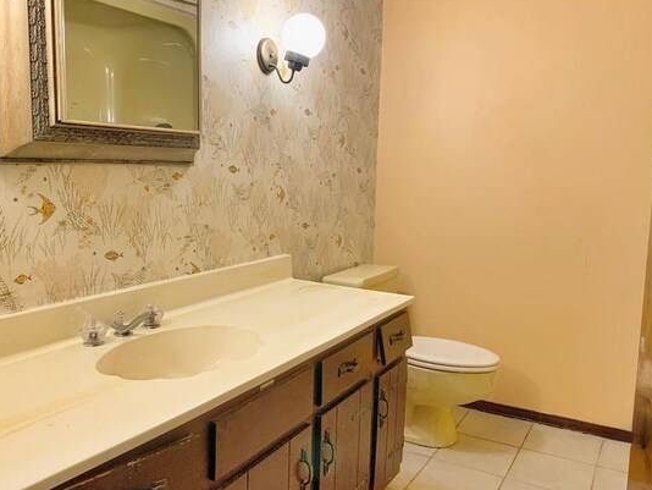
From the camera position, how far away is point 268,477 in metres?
1.20

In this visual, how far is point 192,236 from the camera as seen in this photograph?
5.33ft

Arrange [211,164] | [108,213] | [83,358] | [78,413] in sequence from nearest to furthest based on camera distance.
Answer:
[78,413]
[83,358]
[108,213]
[211,164]

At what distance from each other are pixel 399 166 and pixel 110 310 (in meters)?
1.84

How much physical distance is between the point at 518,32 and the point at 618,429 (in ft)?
6.20

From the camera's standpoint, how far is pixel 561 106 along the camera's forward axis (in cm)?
244

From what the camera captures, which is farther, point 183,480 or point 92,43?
point 92,43

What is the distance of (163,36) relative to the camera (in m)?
1.43

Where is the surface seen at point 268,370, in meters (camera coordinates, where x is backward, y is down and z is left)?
(-1.12, 0.27, 0.12)

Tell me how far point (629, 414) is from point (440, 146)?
1524 millimetres

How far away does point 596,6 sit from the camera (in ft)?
7.64

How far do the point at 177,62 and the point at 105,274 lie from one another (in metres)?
0.62

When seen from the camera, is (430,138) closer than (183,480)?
No

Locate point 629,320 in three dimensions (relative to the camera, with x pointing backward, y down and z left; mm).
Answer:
(-2401, 337, -1349)

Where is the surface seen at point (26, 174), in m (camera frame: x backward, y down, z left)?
(-1.16, -0.16, 0.67)

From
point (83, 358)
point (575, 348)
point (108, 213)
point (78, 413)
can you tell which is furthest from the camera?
point (575, 348)

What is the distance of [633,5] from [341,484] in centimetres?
223

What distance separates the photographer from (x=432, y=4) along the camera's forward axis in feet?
8.68

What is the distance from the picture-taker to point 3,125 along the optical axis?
1.08 meters

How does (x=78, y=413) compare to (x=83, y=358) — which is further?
(x=83, y=358)

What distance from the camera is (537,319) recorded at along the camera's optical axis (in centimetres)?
258

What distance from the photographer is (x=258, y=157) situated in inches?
74.3

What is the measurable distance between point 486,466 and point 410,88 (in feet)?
5.98
